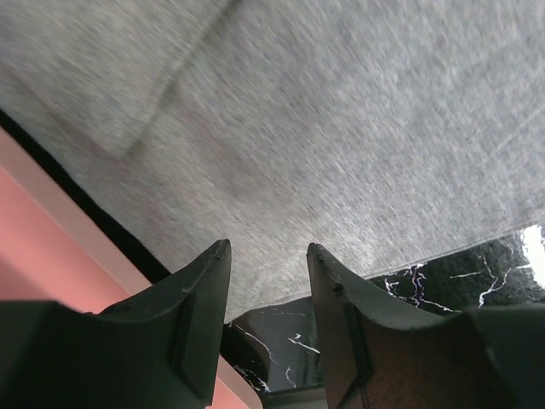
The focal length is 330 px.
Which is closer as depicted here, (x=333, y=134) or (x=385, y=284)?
(x=333, y=134)

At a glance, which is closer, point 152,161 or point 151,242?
point 152,161

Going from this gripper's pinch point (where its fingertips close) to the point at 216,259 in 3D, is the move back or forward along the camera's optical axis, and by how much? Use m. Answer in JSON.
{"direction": "back", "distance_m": 0.030}

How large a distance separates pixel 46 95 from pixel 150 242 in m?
0.09

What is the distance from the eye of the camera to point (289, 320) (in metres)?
0.23

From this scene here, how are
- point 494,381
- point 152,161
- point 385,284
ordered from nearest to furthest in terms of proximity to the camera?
1. point 494,381
2. point 152,161
3. point 385,284

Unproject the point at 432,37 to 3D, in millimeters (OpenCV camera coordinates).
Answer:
(56, -60, 116)

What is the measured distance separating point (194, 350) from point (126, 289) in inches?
4.48

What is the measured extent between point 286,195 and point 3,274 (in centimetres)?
17.0

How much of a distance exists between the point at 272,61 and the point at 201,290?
3.54 inches

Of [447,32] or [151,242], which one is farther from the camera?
[151,242]

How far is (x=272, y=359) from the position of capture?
0.26 metres

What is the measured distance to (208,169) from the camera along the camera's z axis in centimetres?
16.3

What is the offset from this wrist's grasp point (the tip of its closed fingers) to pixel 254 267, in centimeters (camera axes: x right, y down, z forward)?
(-1.0, 1.6, 5.0)

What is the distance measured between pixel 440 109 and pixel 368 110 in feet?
0.09

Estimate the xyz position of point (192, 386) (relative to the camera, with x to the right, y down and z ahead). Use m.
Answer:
(-0.021, 0.047, 0.086)

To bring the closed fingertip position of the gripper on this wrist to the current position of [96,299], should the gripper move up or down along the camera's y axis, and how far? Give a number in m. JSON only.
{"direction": "down", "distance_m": 0.034}

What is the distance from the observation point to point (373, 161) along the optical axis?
147 millimetres

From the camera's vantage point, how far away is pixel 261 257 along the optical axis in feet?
0.63

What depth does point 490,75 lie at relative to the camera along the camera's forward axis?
0.395 feet

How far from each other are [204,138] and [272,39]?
0.05 meters

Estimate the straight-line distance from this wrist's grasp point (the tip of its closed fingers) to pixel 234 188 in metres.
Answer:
0.04

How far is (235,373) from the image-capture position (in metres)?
0.24

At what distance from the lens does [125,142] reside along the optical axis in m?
0.16

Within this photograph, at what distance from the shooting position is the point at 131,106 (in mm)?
149

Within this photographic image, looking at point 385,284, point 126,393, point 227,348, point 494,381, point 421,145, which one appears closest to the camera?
point 494,381

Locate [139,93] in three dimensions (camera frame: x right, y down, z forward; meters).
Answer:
(-0.059, -0.050, 0.145)
